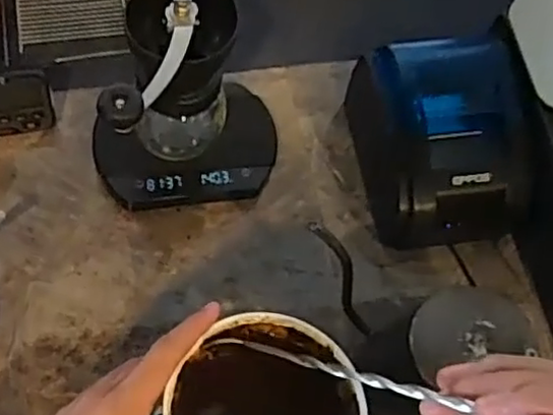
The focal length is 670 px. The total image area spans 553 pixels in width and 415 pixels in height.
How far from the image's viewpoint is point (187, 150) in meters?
0.644

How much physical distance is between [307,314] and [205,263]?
106mm

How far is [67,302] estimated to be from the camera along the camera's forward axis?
23.46 inches

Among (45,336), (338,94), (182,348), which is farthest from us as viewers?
(338,94)

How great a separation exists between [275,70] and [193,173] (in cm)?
16.7

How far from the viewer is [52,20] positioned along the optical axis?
66.5 centimetres

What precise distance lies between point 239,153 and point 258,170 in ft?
0.083

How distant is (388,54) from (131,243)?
0.962 feet

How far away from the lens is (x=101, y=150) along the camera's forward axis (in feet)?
2.068

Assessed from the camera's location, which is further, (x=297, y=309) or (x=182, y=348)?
(x=297, y=309)

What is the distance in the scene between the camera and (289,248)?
65.6cm

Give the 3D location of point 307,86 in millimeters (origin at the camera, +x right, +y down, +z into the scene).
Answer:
(29, -127, 738)

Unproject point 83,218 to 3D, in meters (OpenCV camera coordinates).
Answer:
(-0.189, 0.011, 0.633)

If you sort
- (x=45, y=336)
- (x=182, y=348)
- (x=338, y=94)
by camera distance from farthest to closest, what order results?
(x=338, y=94), (x=45, y=336), (x=182, y=348)

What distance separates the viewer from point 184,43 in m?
0.483

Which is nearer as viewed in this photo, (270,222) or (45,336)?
(45,336)

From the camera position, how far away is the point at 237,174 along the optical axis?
65.2 cm

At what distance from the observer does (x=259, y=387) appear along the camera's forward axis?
413mm

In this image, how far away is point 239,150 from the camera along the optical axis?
0.653m

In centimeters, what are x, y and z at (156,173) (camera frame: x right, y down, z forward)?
(-11.7, -3.2, 63.6)

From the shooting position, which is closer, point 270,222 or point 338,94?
point 270,222

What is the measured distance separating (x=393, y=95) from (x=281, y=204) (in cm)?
14.4

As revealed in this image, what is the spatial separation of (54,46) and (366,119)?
32.3 cm
